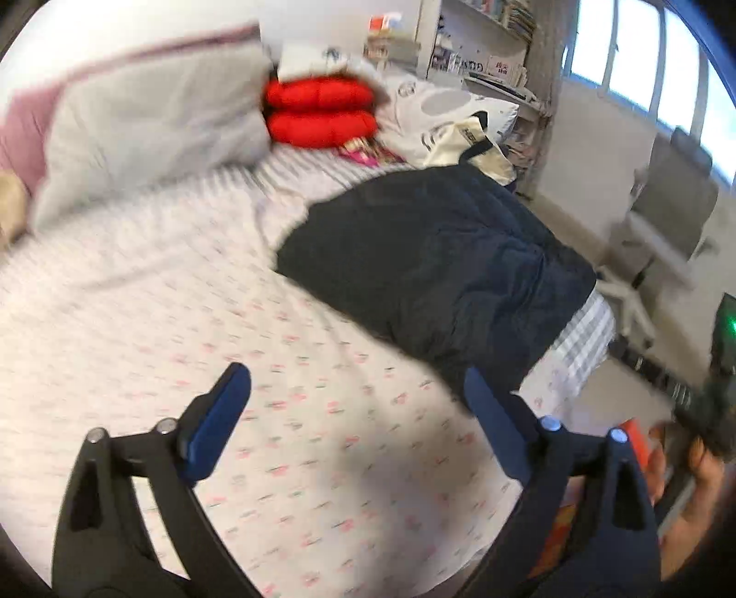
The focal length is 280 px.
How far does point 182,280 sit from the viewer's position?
0.422 meters

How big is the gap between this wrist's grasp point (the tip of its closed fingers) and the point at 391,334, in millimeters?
140

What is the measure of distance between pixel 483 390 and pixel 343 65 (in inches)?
36.93

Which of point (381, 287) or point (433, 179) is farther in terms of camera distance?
point (433, 179)

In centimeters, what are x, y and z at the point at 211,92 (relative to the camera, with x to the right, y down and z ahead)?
(-43.3, -60.0, 61.4)

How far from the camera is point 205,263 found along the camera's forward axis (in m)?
0.454

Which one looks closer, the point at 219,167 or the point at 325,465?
the point at 325,465

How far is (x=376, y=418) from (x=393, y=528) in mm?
132

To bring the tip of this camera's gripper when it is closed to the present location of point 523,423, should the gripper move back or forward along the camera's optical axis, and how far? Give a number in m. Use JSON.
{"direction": "back", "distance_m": 0.059}

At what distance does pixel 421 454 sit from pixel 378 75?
3.259ft

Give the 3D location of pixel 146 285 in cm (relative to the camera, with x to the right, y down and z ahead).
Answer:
(-36.8, -1.3, 40.0)

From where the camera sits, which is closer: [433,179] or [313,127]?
[433,179]

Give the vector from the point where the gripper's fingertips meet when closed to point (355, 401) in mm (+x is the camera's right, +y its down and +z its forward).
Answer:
(-1, 93, 188)

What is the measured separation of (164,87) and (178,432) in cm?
93.3

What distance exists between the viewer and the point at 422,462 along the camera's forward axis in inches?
10.52

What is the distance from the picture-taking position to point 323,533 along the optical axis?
20.9 centimetres

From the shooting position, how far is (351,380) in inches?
13.29

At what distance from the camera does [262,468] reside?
0.255m

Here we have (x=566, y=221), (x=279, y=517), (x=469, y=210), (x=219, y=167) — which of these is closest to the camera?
(x=279, y=517)

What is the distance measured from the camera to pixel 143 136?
51.8 centimetres

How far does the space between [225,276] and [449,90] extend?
865 millimetres

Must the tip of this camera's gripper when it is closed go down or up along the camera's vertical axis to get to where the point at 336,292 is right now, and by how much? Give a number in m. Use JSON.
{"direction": "up", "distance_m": 0.035}

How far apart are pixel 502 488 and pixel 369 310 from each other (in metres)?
0.254

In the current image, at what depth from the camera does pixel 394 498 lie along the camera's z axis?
24.1 centimetres

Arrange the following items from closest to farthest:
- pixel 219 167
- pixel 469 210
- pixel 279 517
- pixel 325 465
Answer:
pixel 279 517 → pixel 325 465 → pixel 469 210 → pixel 219 167

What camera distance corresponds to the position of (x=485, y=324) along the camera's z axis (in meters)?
0.233

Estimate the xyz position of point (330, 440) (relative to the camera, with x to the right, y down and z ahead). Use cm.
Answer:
(-2.9, 16.3, 28.5)
